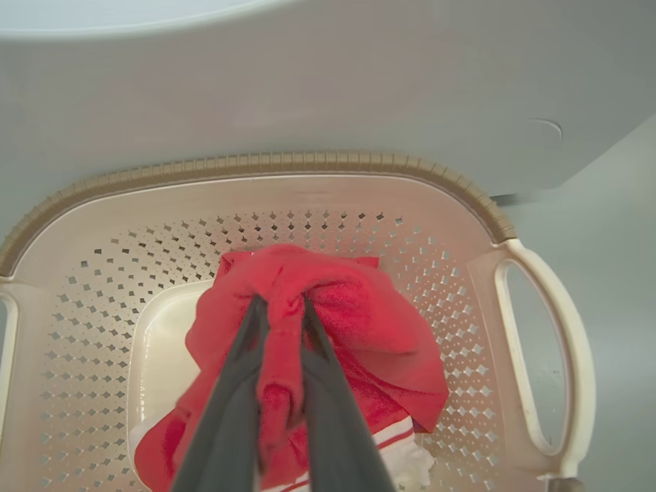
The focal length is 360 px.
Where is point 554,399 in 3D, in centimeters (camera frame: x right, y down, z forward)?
(23.0, 15.7, 38.8)

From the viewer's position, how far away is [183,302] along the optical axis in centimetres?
28.5

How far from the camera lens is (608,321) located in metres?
0.45

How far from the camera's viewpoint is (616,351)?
0.44 metres

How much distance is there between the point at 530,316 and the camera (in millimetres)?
412

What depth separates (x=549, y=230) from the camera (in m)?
0.46

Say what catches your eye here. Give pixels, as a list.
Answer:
- cream basket (262, 163)
- white washing machine (247, 76)

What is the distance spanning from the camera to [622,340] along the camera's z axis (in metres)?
0.45

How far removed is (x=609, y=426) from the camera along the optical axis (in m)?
0.40

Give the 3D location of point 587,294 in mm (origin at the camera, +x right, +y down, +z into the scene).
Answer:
(298, 57, 452)

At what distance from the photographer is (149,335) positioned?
0.27 meters

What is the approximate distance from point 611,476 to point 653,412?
4.02 inches

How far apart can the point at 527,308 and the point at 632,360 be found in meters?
0.15
